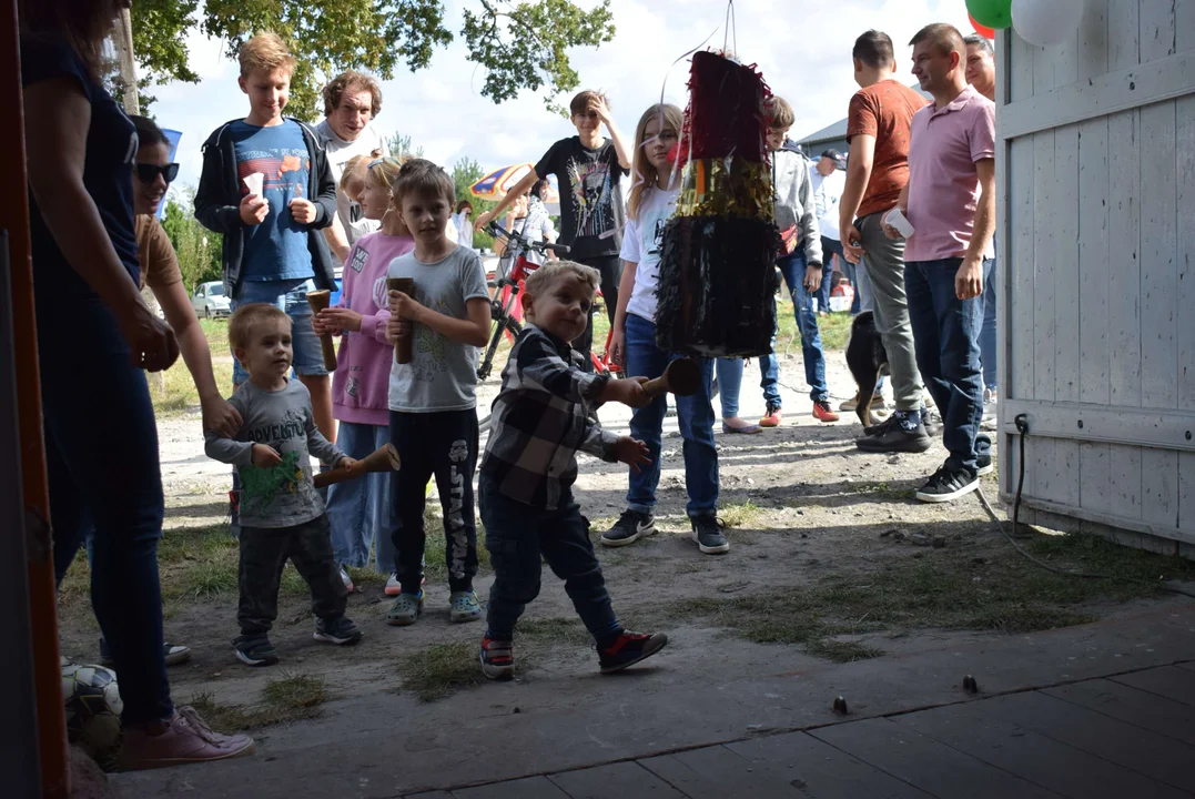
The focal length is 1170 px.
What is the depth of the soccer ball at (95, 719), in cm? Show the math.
Edge pixels: (95, 664), (95, 759)
Physical span ~ 23.1 cm
Apparent span = 759 - 664 = 95 px
Depth = focal length * physical span / apparent span = 1170 * 23.1 / 95 = 284.5 cm
